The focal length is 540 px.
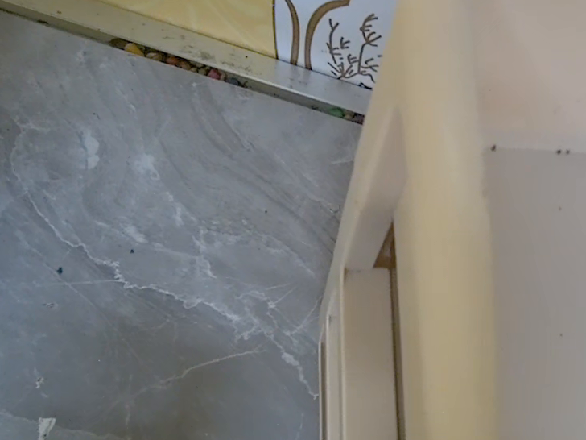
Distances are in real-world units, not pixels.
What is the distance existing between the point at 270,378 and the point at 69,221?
0.470 feet

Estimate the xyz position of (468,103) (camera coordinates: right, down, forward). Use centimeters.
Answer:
(2.8, -1.8, 8.4)

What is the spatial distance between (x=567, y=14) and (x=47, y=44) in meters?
0.362

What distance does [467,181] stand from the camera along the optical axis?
81 mm

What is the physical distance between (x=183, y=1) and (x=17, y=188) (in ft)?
0.490

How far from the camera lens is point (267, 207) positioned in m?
0.370

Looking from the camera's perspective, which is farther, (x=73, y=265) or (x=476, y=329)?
(x=73, y=265)

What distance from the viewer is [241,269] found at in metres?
0.357

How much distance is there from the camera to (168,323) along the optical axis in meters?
0.346

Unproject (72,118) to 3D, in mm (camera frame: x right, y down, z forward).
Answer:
(-124, -56, 388)

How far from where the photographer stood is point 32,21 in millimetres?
411

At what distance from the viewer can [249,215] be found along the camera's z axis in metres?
0.368

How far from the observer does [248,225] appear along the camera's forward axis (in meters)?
0.366

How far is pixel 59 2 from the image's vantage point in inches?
16.71

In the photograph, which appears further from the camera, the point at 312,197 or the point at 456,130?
the point at 312,197

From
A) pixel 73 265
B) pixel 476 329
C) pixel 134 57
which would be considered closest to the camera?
pixel 476 329

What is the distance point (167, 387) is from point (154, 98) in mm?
172

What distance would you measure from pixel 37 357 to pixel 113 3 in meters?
0.225

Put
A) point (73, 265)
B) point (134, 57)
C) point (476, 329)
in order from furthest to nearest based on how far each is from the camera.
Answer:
point (134, 57) → point (73, 265) → point (476, 329)

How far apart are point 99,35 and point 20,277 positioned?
0.515 ft

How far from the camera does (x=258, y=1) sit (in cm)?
38.0

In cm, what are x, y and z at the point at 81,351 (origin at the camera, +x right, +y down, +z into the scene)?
(-10.9, 7.0, 34.1)

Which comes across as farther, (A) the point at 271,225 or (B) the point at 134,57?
(B) the point at 134,57
